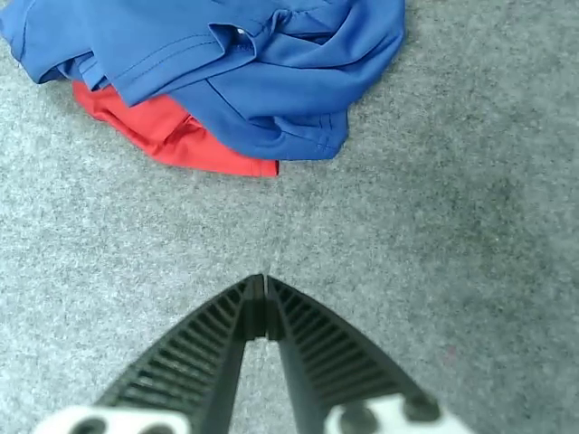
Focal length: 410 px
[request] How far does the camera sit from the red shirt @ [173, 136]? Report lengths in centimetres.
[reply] 27.5
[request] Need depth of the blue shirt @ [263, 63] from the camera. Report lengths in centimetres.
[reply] 23.2
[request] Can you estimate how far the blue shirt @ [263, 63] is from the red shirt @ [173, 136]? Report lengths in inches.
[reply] 3.3
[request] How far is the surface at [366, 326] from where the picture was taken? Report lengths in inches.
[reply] 10.5
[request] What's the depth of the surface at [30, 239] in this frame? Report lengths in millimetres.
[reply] 294
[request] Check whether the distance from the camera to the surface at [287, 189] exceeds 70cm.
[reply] No.
